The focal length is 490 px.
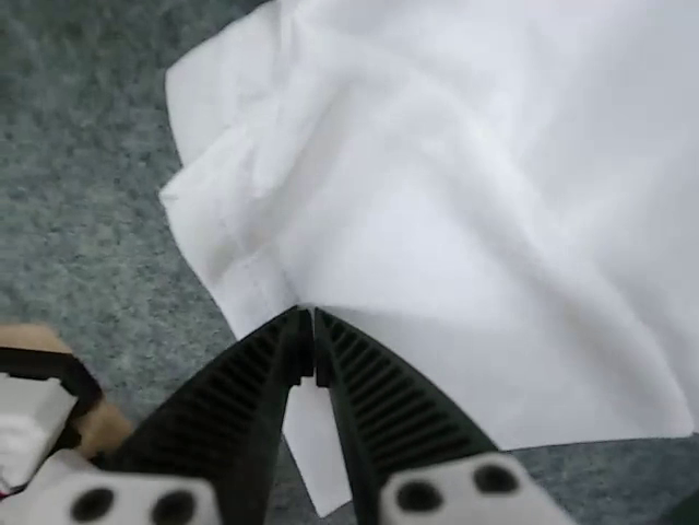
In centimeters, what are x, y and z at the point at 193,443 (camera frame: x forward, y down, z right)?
(8.5, 3.2, -2.6)

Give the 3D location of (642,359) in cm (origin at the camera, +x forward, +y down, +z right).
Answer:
(12.4, 2.6, 7.5)

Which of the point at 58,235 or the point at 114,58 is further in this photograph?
the point at 58,235

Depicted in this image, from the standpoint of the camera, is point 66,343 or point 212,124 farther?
point 66,343

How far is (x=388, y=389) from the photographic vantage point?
99 millimetres

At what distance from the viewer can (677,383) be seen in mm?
126

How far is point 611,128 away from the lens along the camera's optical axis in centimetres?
10.0

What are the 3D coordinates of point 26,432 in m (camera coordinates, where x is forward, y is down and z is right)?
(0.133, 0.047, -0.085)

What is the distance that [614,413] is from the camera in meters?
0.135

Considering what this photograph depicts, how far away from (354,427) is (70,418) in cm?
10.4

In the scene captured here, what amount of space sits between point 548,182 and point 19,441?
0.150 metres

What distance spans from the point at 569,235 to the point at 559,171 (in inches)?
0.60

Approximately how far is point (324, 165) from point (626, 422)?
108 millimetres

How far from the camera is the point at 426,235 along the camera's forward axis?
0.115 meters

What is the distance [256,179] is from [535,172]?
6.0cm

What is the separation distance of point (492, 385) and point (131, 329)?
0.098 meters

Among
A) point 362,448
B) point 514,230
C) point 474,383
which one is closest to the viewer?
point 362,448

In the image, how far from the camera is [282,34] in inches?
3.76

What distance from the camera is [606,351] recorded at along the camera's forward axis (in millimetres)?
125

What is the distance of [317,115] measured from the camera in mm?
102

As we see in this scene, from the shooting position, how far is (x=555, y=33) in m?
0.092

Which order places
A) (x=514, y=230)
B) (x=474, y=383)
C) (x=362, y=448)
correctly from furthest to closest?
(x=474, y=383) > (x=514, y=230) > (x=362, y=448)
